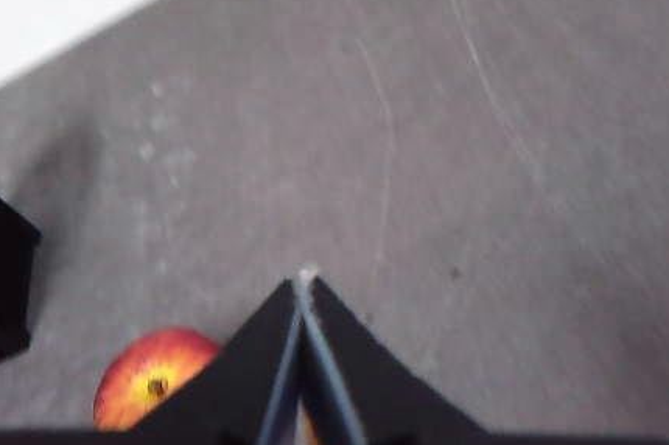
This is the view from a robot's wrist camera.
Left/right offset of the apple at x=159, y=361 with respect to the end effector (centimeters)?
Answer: 7.1 cm to the left.
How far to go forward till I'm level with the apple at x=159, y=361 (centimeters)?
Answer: Around 17.3 cm.
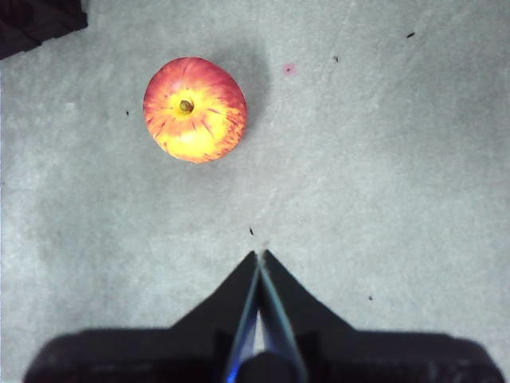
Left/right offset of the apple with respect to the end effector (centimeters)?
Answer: 4.5 cm to the left.
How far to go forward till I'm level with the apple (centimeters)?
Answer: Around 13.9 cm.
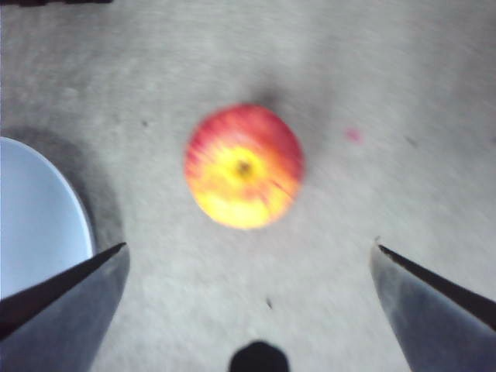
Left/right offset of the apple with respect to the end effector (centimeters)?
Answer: 0.6 cm to the left.
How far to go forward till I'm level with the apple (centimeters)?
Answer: Around 7.6 cm.
